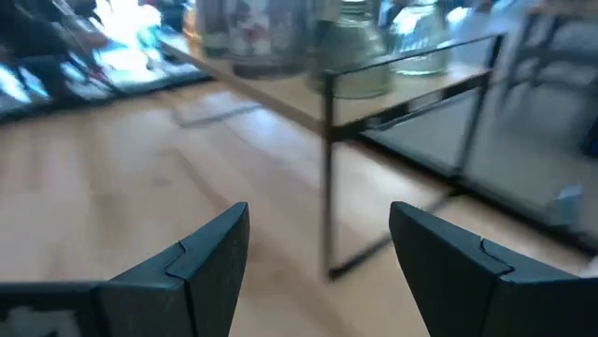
Q1. Can you tell me whether the surface at column 44, row 212 or the surface at column 166, row 70 is closer to the camera? Tell me briefly.
A1. The surface at column 44, row 212, it seems.

Q2. Checking: how far is the surface at column 492, row 58 from my camera right now? Answer in a sentence.
A2. It's 27.8 cm away.

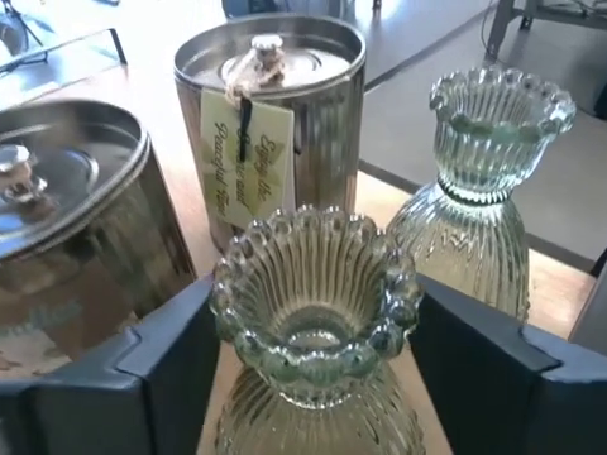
Q3. Can you tell me whether the surface at column 555, row 305 or the surface at column 256, row 257 is closer to the camera? Tell me briefly.
A3. The surface at column 256, row 257, it seems.

Q4. Checking: how far is the surface at column 462, row 303 from my camera right now? Answer in a sentence.
A4. It's 8.7 cm away.

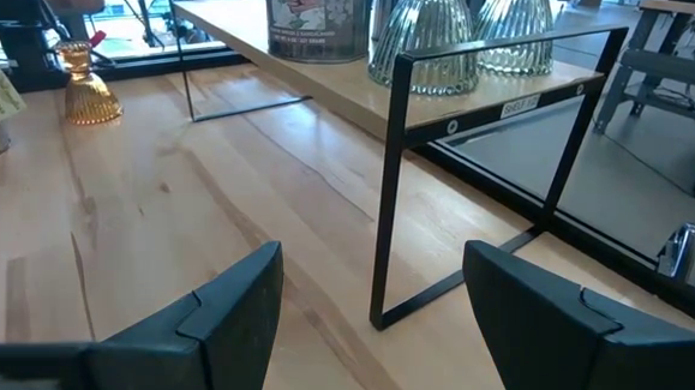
Q5. Can you tell me whether the surface at column 79, row 301 or the surface at column 469, row 226 is closer to the camera? Tell me briefly.
A5. The surface at column 79, row 301, it seems.

Q6. Checking: how far is the surface at column 507, row 306 from my camera right now? Answer in a sentence.
A6. It's 8.4 cm away.

